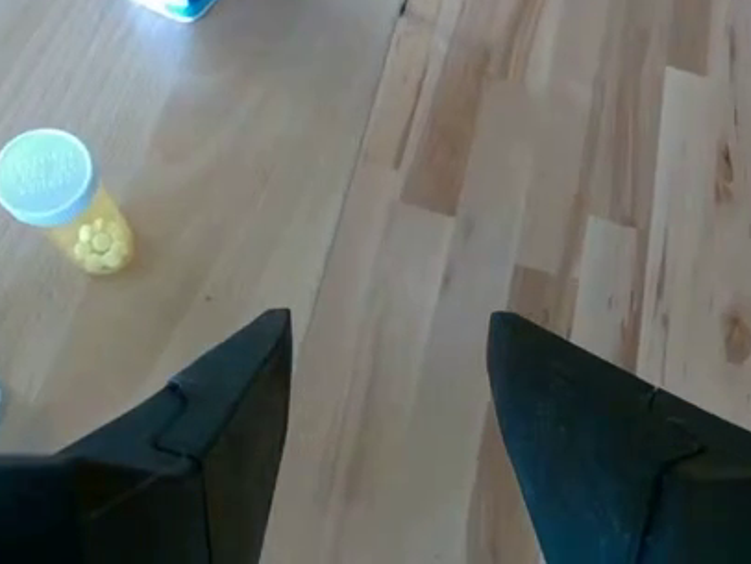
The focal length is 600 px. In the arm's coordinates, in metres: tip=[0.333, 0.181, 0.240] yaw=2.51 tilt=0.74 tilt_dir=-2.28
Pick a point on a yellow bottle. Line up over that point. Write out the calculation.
Yellow bottle: at (61, 202)
Spot straight below the gripper: (335, 435)
Gap right in the image ≈ -0.084 m
Gap up in the image ≈ 0.045 m
Image right, in the arm's axes = (cos(yaw), sin(yaw)) = (cos(2.51), sin(2.51)) = (-0.807, 0.590)
Image up, in the arm's axes = (-sin(yaw), cos(yaw)) = (-0.590, -0.807)
Move = gap right × image right + gap up × image up = -0.084 × (-0.807, 0.590) + 0.045 × (-0.590, -0.807) = (0.041, -0.086) m
New position = tip + move = (0.333, 0.181) + (0.041, -0.086) = (0.374, 0.095) m
Length of the move = √(0.041² + (-0.086)²) = 0.095 m
Lined up before the move (within 0.02 m)? 0.095 ≥ 0.02, so no
